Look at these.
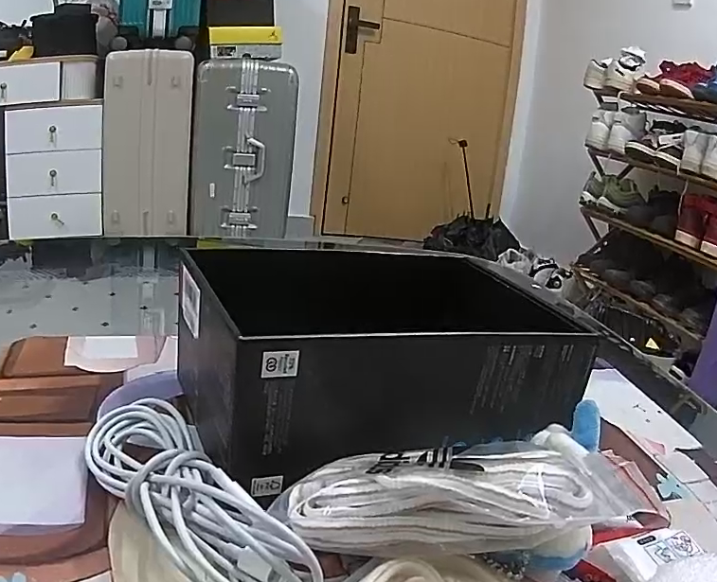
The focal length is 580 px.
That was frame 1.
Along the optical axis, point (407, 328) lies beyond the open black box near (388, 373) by 13.3 cm.
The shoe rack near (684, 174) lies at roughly 149.8 cm from the camera.
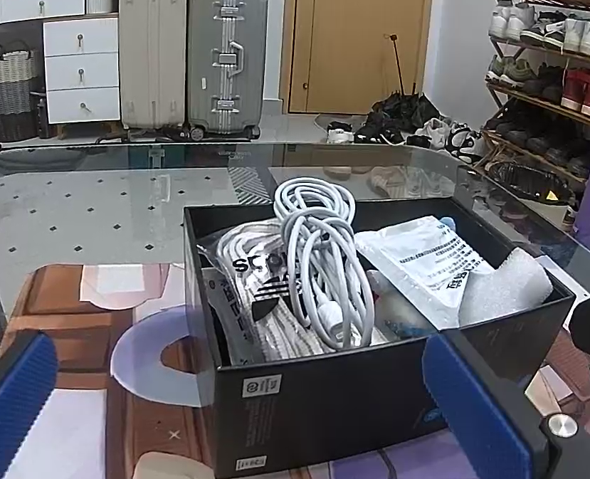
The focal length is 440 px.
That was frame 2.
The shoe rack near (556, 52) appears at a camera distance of 132.7 cm.
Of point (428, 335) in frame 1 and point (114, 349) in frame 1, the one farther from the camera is point (114, 349) in frame 1.
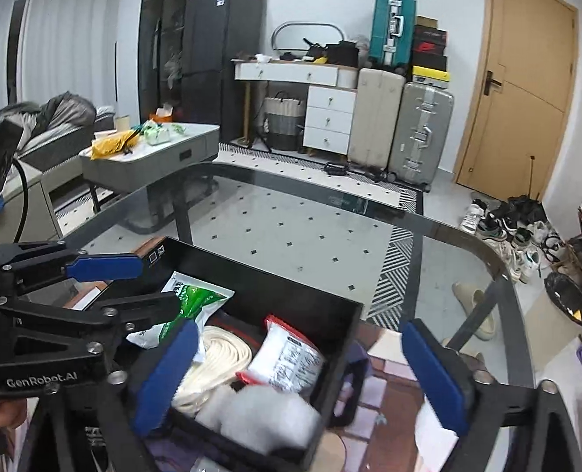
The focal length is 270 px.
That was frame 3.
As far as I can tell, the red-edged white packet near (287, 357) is 18.6 cm from the camera.
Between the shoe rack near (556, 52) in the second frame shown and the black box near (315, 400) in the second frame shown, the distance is 171.0 cm.
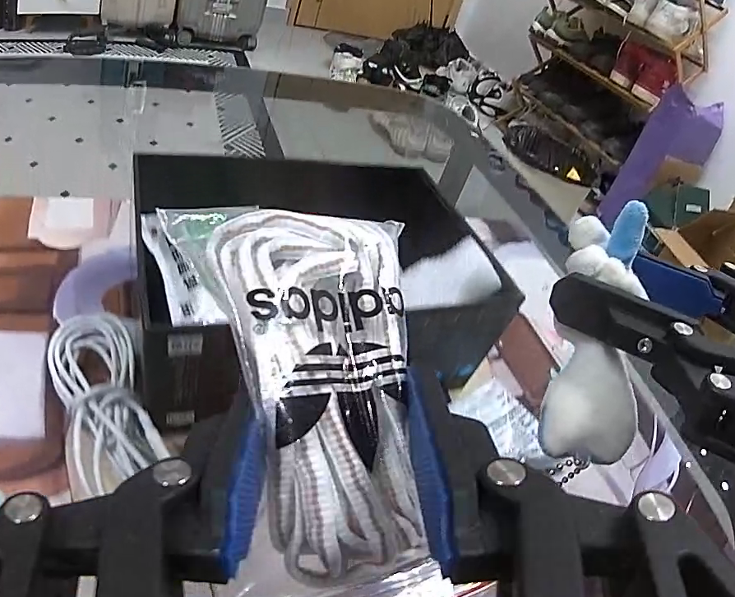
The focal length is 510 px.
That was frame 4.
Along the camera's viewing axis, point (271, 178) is 27.5 cm out.
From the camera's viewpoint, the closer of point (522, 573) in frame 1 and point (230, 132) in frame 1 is point (522, 573) in frame 1.
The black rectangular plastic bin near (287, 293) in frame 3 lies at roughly 19.4 cm from the camera.
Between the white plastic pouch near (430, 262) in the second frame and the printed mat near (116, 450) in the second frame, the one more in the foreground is the printed mat.
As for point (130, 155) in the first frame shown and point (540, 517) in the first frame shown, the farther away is point (130, 155) in the first frame shown.
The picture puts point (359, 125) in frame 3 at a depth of 171.3 cm.
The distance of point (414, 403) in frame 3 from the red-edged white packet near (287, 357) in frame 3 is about 12.0 cm.
